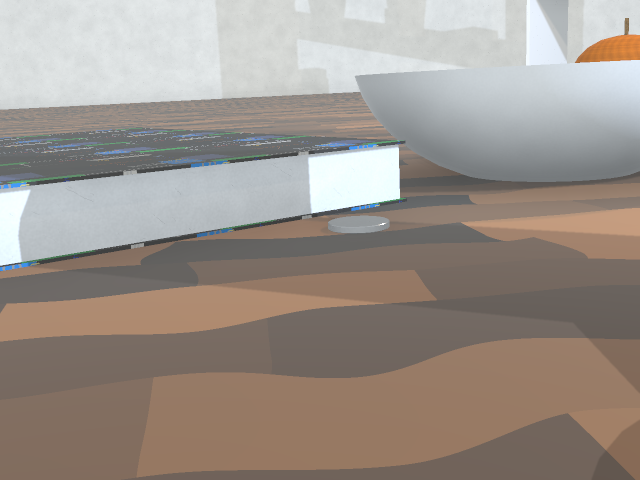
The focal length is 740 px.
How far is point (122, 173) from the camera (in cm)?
20.1
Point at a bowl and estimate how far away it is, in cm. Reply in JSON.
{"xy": [516, 119], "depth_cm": 25.6}
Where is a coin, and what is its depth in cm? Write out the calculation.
Location: (358, 224)
Opposite edges: (328, 225), (388, 225)
Span in the image = 388 - 328 = 60 px
Actual span ~ 1.7 cm
Depth = focal length * actual span / span in the image = 740 * 1.7 / 60 = 21.0 cm
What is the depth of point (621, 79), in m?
0.241
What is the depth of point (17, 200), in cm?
18.8
